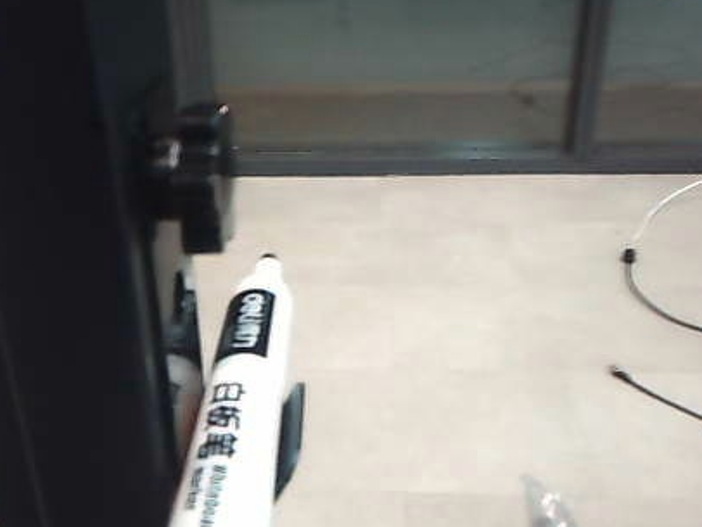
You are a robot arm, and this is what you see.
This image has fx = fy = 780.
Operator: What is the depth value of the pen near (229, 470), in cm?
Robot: 12.0 centimeters
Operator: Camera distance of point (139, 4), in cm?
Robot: 10.1 centimeters
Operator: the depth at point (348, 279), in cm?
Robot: 173.5 centimeters
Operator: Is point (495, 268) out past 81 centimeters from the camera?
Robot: yes
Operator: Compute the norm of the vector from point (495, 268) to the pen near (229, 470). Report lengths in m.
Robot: 1.710 meters
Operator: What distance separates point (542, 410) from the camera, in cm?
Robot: 140.1 centimeters
